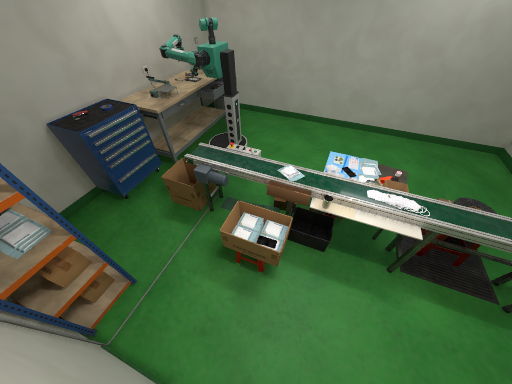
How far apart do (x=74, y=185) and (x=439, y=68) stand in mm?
5024

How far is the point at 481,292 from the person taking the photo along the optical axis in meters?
1.753

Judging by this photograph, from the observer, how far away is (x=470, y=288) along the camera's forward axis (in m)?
1.776

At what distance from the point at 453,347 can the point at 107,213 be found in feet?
11.499

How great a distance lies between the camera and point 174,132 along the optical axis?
10.515 ft

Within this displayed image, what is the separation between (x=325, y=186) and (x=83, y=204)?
2813 millimetres

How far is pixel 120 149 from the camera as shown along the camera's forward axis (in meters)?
2.165

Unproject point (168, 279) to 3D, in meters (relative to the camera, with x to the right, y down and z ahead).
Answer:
(-0.812, 0.812, 1.833)

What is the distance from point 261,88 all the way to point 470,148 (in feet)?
12.362

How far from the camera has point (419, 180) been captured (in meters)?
2.776

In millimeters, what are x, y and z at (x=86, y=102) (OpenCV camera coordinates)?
(-1867, -986, 2176)

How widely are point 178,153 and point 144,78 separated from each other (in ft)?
3.591

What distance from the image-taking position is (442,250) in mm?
1866

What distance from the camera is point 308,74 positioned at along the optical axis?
3469 mm

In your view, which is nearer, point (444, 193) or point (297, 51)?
point (444, 193)

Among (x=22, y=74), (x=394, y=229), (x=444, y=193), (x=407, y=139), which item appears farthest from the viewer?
(x=407, y=139)

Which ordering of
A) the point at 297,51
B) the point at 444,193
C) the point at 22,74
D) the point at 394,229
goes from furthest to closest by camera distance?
the point at 297,51, the point at 444,193, the point at 22,74, the point at 394,229

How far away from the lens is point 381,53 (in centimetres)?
292.9

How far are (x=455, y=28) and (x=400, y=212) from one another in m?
2.902

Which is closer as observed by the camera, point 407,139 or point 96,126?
point 96,126

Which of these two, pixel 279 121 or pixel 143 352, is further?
pixel 279 121

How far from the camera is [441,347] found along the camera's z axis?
4.885ft

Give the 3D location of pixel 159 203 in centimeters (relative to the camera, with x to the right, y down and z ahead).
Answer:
(-121.0, 14.4, 247.7)
